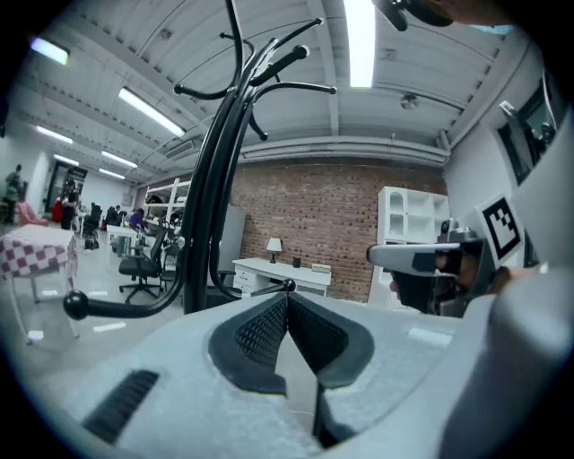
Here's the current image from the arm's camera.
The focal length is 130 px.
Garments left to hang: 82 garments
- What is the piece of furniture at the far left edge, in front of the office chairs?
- It is a table covered with a checked tablecloth.
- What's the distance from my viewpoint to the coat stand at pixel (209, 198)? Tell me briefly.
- Around 0.15 m.
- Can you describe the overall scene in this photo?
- This is a large indoor room with a white ceiling, bright strip lights and a brick wall at the back. A black stand with curved arms rises in front of the gripper, and there is white furniture against the far wall. On the left are office chairs, a table with a checked cover and some people in the distance.
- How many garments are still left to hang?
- 82 garments
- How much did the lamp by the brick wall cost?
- The photo can't show its price.
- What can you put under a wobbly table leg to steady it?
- A folded piece of cardboard
